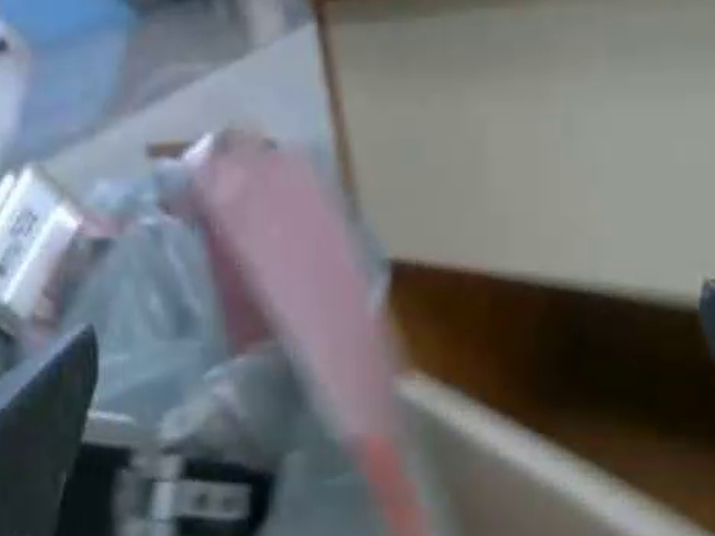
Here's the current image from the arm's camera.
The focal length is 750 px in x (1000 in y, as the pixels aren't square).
How far apart are the point at 473,318 and the point at 551,146 in real space, point to point? A rough figure will do.
0.25 m
distance from camera to the point at 473,318? A rough figure will do.
0.70 m
The point at 645,358 — depth? A rough figure will do.
0.78 m
What's the distance from my viewpoint to the point at 608,446? A rough figure will do.
0.70 m
Tell me the distance from the viewpoint to the point at 551,146. A rough figure will do.
0.46 m
depth check: the point at 491,5 beyond the point at 392,89?
no
For this image, determine the depth of the point at 404,269. A rough figure will do.
0.61 m
